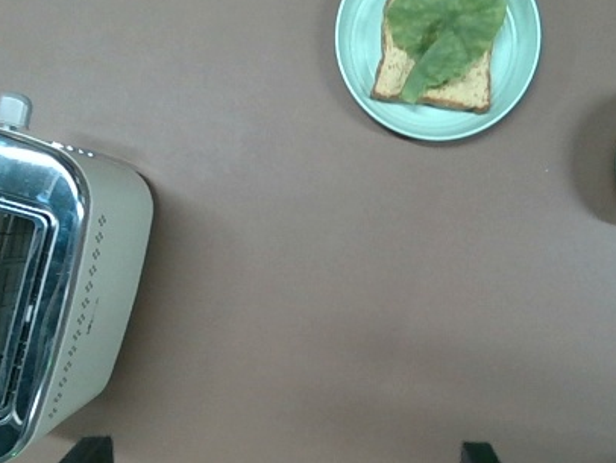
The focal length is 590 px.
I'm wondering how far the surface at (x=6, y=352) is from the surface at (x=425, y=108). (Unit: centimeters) 42.7 centimeters
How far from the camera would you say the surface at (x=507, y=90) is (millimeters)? 581 millimeters
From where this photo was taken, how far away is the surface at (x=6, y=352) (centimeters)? 43.6 centimeters
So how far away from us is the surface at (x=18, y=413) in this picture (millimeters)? 439 millimeters
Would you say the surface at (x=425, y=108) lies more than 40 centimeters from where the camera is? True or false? true
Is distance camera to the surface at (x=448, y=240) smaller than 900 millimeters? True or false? true
